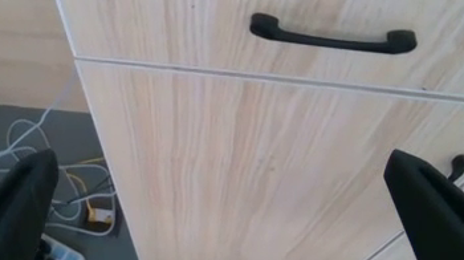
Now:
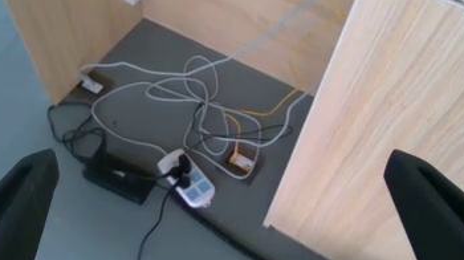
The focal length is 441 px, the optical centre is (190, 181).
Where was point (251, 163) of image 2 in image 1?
[111, 213]
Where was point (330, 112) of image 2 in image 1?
[133, 180]
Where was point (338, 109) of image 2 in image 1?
[138, 176]
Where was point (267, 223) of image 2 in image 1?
out of view
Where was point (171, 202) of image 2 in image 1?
out of view
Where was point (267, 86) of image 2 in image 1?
hidden
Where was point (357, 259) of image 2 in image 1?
out of view
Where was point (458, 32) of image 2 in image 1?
[195, 93]
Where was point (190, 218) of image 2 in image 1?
out of view
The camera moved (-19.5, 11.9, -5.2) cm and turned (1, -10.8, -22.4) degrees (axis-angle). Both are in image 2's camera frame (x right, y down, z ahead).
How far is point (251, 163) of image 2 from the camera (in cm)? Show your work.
In image 1: (111, 213)
Lens distortion: small
Without the rotation = (111, 213) rotated by (-1, 10.8, 22.4) degrees = (185, 204)
Parallax in x = 185 - 251 = -66 px
Pixels from centre = 185 - 190 = -5 px
Depth = (focal length × move right - pixels from centre × move ahead) / parallax = (441 × (-19.5) - (-5) × (-5.2)) / (-66) = (-8599.5 - 26) / (-66) = -8625.5 / (-66) = 130.7 cm
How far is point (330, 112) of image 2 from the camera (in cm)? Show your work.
In image 1: (133, 180)
Lens distortion: small
Without the rotation = (133, 180) rotated by (-1, 10.8, 22.4) degrees = (218, 182)
Parallax in x = 218 - 330 = -112 px
Pixels from centre = 218 - 190 = 28 px
Depth = (focal length × move right - pixels from centre × move ahead) / parallax = (441 × (-19.5) - 28 × (-5.2)) / (-112) = (-8599.5 - (-145.6)) / (-112) = -8453.9 / (-112) = 75.5 cm
